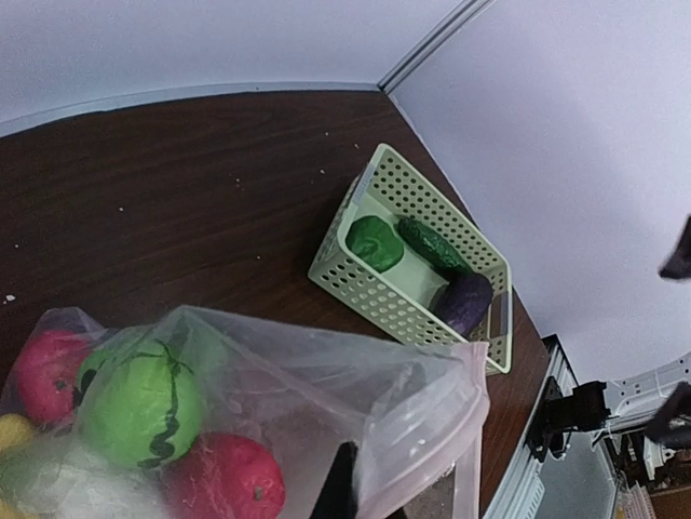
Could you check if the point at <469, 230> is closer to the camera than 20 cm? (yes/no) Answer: no
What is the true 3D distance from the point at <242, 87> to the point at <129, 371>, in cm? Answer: The direct distance between the point at <242, 87> and the point at <129, 371> works out to 45.8 cm.
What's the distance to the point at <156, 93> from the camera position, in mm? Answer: From the lens, the point at <156, 93> is about 375 mm away.
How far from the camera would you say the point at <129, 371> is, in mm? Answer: The point at <129, 371> sits 173 mm from the camera.
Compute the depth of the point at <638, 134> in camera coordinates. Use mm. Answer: The distance between the lens and the point at <638, 134> is 504 mm.
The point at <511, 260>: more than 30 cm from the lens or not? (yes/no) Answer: yes
